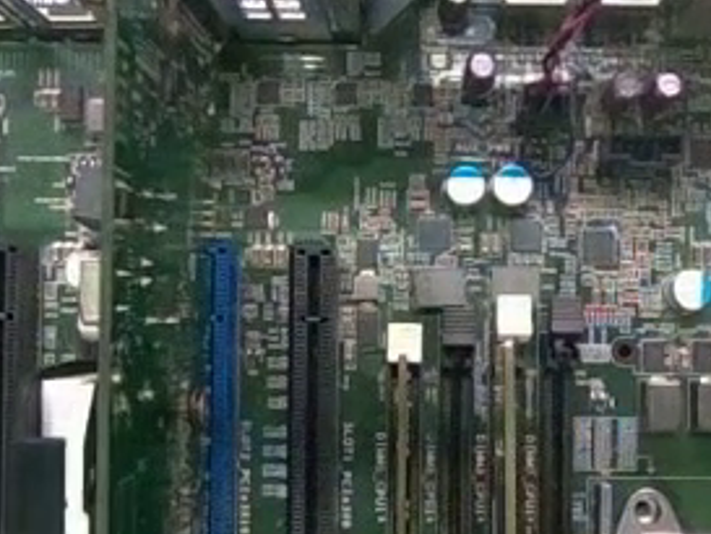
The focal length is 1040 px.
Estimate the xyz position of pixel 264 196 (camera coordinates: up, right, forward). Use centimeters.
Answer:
(1.4, -1.8, 21.5)

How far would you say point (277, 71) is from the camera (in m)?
0.216

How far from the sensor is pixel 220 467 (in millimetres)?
205

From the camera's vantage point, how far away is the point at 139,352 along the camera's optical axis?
0.507ft

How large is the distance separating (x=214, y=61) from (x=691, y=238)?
0.333ft

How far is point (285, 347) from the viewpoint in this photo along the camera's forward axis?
212mm

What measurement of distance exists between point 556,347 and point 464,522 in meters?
0.040

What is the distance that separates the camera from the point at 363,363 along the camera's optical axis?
0.689 ft

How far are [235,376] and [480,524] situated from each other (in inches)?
2.26

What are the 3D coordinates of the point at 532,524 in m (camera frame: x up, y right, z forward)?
(-0.052, 0.036, 0.204)

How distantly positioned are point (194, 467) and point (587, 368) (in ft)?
0.262

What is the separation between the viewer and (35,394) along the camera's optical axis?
153mm

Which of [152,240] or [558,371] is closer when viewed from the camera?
[152,240]

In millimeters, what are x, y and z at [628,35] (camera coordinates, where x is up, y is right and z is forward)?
(47, 56, 208)

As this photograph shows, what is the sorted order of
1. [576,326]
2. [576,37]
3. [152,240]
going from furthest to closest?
[576,37]
[576,326]
[152,240]

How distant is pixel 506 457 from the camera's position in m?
0.205

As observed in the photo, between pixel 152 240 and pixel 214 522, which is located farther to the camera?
pixel 214 522

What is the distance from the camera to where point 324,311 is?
205 millimetres

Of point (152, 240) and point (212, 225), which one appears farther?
point (212, 225)

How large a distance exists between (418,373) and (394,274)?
0.071 ft

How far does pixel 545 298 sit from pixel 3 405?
109mm

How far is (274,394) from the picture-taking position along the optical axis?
0.694ft

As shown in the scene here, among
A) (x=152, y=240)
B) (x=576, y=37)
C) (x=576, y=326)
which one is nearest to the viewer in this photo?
(x=152, y=240)
